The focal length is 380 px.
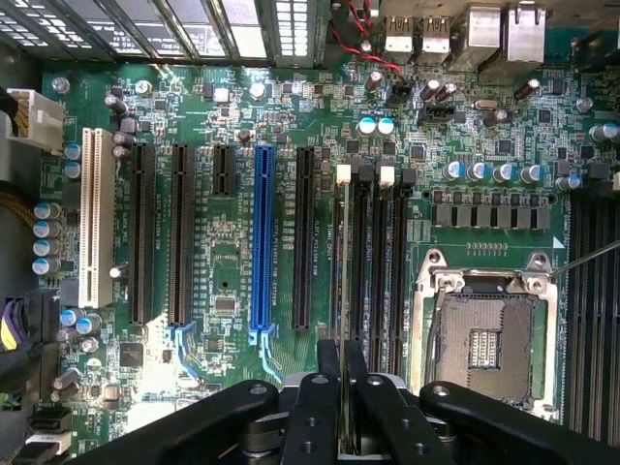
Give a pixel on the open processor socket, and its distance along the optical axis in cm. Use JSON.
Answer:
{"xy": [483, 338], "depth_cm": 19.6}

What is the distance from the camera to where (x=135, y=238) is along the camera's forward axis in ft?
0.608

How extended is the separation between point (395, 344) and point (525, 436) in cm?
11.4

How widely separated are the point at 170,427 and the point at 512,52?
7.57 inches

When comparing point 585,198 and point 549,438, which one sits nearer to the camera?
point 549,438

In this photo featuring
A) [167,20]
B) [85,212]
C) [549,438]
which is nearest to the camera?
[549,438]

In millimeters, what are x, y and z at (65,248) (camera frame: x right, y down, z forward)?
(-124, 6, 192)

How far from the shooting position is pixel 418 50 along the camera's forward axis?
18.5 cm

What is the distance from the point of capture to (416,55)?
0.189m

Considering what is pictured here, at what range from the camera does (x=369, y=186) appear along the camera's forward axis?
185 mm

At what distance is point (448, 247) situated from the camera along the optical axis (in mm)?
197

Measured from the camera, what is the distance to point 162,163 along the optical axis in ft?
0.638

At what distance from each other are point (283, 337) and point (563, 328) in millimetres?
147

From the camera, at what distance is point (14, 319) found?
0.161m

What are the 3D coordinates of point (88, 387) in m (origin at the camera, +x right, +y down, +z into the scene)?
(-0.114, 0.078, 0.195)

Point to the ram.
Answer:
(344, 291)

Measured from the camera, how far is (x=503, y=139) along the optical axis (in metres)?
0.197

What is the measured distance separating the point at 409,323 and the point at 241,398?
12.2 cm

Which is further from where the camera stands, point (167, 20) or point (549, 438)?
point (167, 20)
